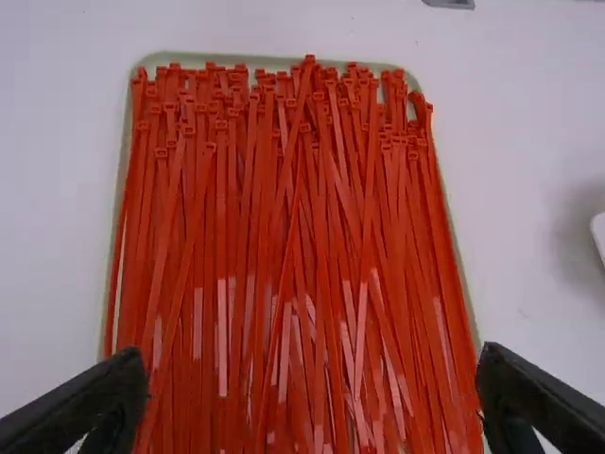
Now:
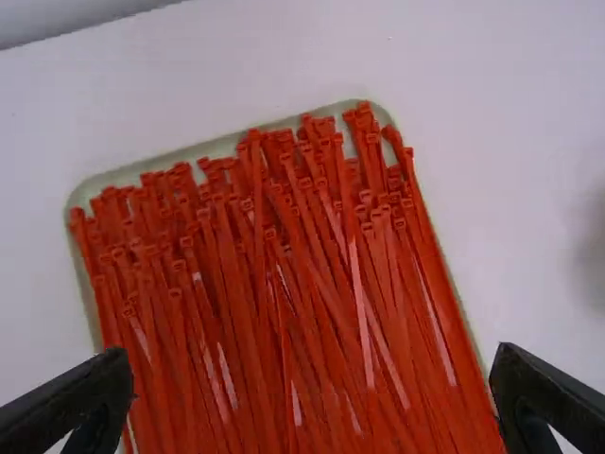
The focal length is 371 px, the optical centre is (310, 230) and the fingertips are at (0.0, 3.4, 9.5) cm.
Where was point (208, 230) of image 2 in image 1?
[253, 111]
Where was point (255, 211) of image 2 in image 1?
[296, 111]
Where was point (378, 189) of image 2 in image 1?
[399, 128]
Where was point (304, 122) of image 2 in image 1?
[349, 68]
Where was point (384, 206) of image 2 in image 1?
[402, 139]
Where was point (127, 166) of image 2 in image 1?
[196, 54]
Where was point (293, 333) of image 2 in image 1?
[303, 212]
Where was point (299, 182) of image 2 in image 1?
[337, 100]
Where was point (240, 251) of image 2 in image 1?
[276, 135]
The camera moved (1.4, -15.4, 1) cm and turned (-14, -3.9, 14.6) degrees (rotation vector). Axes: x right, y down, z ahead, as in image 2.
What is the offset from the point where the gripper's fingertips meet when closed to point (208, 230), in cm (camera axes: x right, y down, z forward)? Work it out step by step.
In image 1: (253, 111)
Lens distortion: small
With the camera's turn undone = (253, 111) rotated by (14, 3.9, -14.6) degrees = (230, 21)
Shift in y = 21 - 230 = -209 px
Pixels from centre = 21 - 230 = -209 px
Depth = (focal length * move down - pixels from centre * move ahead) / shift = (371 * (-15.4) - (-209) * 1) / (-209) = (-5713.4 - (-209)) / (-209) = -5504.4 / (-209) = 26.3 cm
Right of the camera = (x - centre x) * depth / focal length = (208 - 310) * 26.3 / 371 = -7.2 cm
Down from the camera = (y - centre y) * depth / focal length = (230 - 230) * 26.3 / 371 = 0.0 cm
Offset = (right, down, depth) - fingertips = (-7.2, 0.0, 26.3) - (0.0, 3.4, 9.5) = (-7.2, -3.4, 16.8) cm
Between the fingers? no
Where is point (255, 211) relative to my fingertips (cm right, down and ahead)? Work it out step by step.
In image 1: (296, 111)
Lens distortion: small
With the camera's turn undone = (296, 111) rotated by (14, 3.9, -14.6) degrees = (276, 7)
Shift in y = 7 - 211 = -204 px
Pixels from centre = 7 - 230 = -223 px
Depth = (focal length * move down - pixels from centre * move ahead) / shift = (371 * (-15.4) - (-223) * 1) / (-204) = (-5713.4 - (-223)) / (-204) = -5490.4 / (-204) = 26.9 cm
Right of the camera = (x - centre x) * depth / focal length = (255 - 310) * 26.9 / 371 = -4.0 cm
Down from the camera = (y - centre y) * depth / focal length = (211 - 230) * 26.9 / 371 = -1.4 cm
Offset = (right, down, depth) - fingertips = (-4.0, -1.4, 26.9) - (0.0, 3.4, 9.5) = (-4.0, -4.8, 17.4) cm
Between the fingers? no
